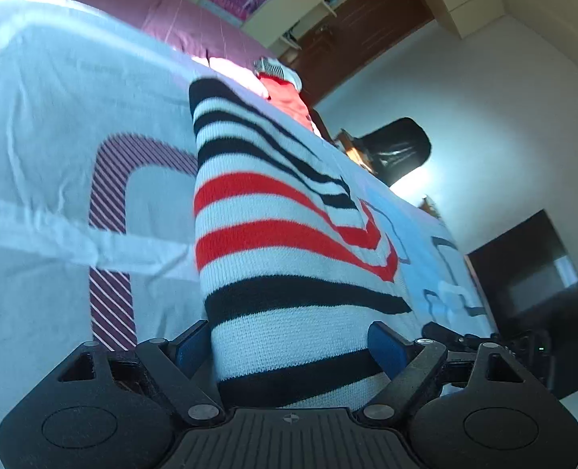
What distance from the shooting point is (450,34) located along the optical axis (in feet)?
8.36

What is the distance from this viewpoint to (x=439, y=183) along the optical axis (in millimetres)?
2451

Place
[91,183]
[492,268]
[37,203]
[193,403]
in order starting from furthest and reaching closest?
[492,268], [91,183], [37,203], [193,403]

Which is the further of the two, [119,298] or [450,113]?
[450,113]

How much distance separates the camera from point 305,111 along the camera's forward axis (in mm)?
1347

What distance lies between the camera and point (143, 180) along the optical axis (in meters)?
0.18

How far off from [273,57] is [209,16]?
0.50 meters

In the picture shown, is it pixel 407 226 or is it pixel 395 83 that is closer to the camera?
pixel 407 226

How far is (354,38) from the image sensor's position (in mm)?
2873

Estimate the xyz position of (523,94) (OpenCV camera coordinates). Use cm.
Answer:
(214.4, -135.5, 193.4)

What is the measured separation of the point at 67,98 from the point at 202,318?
18.0 centimetres

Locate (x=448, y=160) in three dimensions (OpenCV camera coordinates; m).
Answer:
(1.437, -0.699, 2.427)

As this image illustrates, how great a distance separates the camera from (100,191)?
0.502 ft

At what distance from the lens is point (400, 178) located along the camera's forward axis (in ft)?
8.94

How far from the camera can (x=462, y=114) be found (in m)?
2.38

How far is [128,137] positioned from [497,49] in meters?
3.55

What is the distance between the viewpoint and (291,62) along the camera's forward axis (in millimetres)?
3021

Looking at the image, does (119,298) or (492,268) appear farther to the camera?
(492,268)

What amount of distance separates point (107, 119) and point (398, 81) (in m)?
3.52

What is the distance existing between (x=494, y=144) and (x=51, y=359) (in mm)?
2903

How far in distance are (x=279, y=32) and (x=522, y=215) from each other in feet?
8.28

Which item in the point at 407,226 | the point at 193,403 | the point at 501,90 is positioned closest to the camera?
the point at 193,403

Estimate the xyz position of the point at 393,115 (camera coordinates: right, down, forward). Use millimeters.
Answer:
(1108, -1291, 2944)
